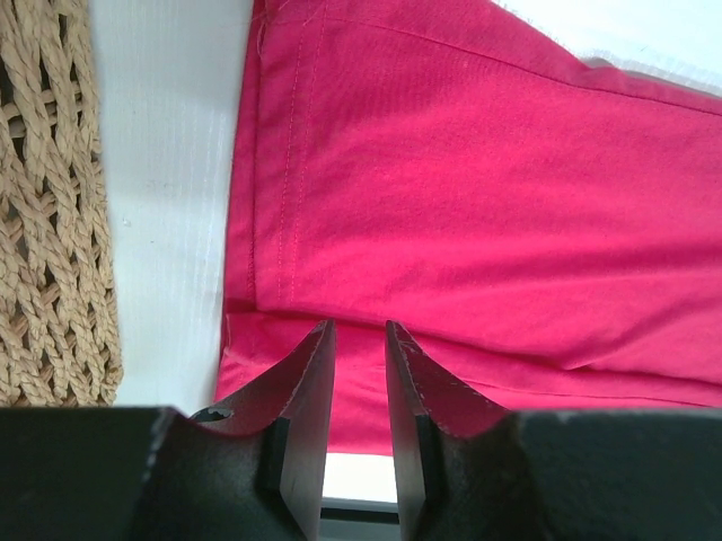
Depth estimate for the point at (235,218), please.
8.0in.
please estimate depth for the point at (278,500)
2.5in.
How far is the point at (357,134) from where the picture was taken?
7.0in.
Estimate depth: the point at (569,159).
7.3in.
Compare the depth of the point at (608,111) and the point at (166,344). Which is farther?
The point at (166,344).
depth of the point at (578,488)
1.1in.
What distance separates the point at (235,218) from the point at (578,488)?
7.6in.
